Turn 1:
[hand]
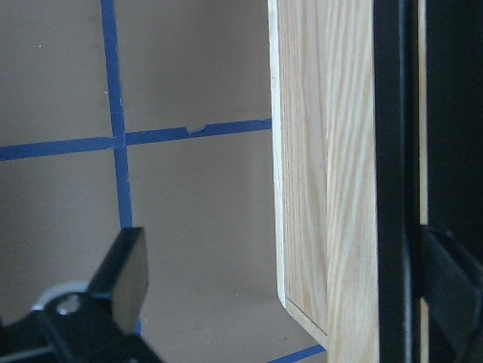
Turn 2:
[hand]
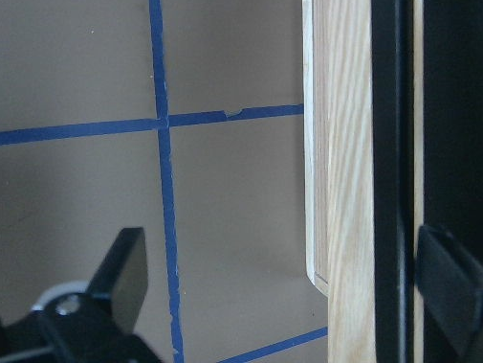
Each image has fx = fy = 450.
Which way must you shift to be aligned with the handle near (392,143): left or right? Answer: right
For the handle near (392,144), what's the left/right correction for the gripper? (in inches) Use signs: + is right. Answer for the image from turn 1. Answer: +1.3
